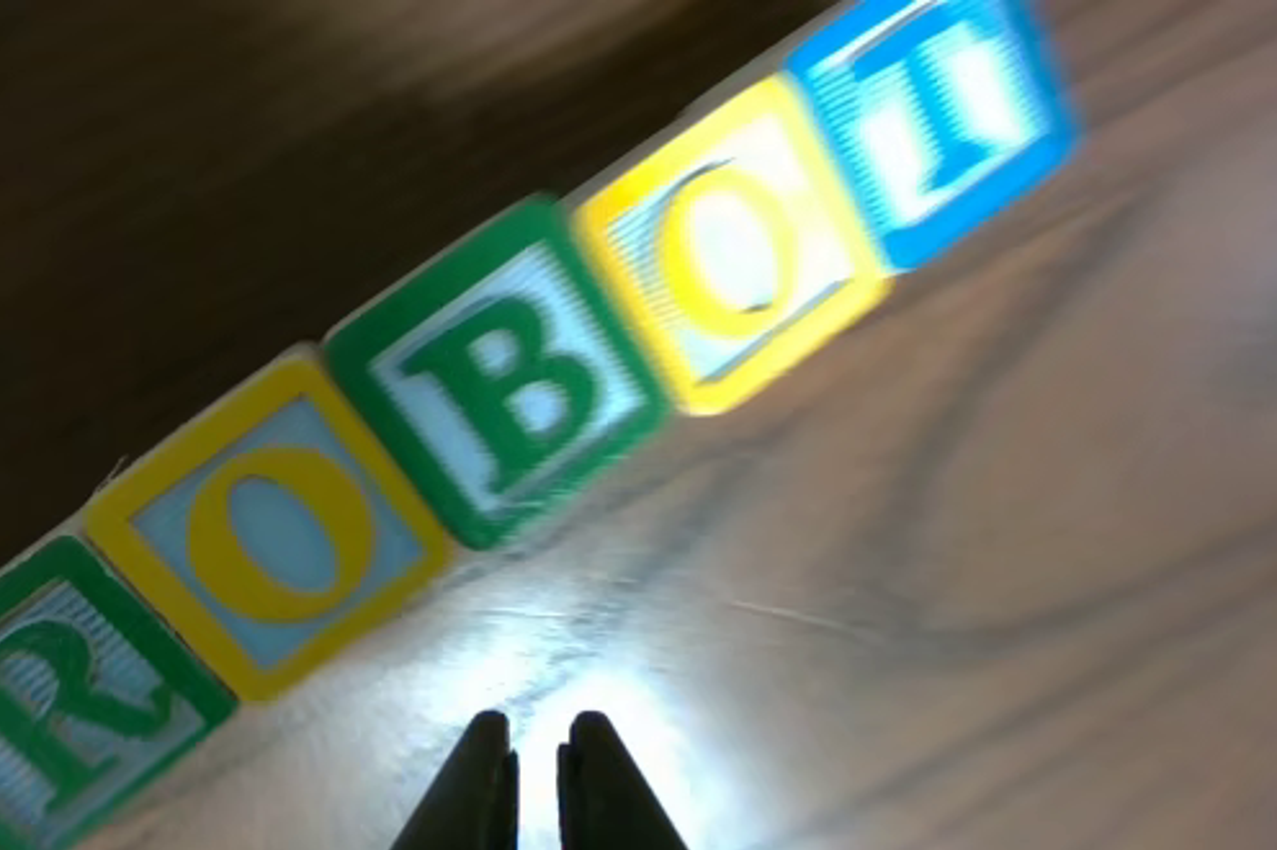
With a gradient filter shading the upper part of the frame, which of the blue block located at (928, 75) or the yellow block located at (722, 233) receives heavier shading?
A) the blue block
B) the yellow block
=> A
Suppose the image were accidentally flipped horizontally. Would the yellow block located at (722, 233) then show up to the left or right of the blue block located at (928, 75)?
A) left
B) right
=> B
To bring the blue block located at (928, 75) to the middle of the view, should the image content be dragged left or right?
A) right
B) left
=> B
